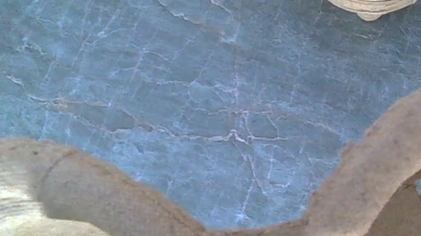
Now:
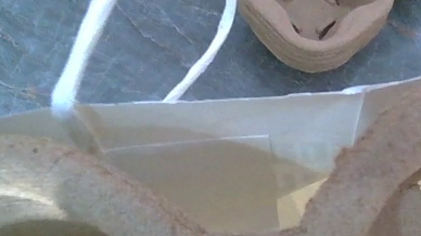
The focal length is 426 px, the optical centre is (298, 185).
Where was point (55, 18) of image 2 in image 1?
[79, 15]
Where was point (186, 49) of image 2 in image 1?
[224, 21]
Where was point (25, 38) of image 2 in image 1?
[51, 43]
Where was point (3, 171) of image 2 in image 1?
moved
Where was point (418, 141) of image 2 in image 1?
moved
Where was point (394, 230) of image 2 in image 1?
moved
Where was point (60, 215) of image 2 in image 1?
moved
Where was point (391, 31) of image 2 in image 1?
out of view
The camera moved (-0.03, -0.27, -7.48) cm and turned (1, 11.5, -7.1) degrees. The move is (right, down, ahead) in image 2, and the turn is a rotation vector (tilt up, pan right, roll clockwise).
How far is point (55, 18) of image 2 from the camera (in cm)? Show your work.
Same point in image 1: (79, 15)
Lens distortion: small
With the camera's turn undone = (79, 15) rotated by (-1, -11.5, 7.1) degrees = (-14, -33)
Disparity in x = -14 - 55 = -69 px
Pixels from centre = -14 - 298 = -312 px
Depth = (focal length · move right - pixels from centre · move ahead) / disparity = (426 · (-0.03) - (-312) · (-7.48)) / (-69) = (-12.78 - 2333.76) / (-69) = -2346.54 / (-69) = 34.0 cm
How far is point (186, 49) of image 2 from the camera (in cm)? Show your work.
Same point in image 1: (224, 21)
Lens distortion: small
With the camera's turn undone = (224, 21) rotated by (-1, -11.5, 7.1) degrees = (155, 8)
Disparity in y = 8 - 49 = -41 px
Pixels from centre = 8 - 185 = -177 px
Depth = (focal length · move down - pixels from centre · move ahead) / disparity = (426 · (-0.27) - (-177) · (-7.48)) / (-41) = (-115.02 - 1323.96) / (-41) = -1438.98 / (-41) = 35.1 cm
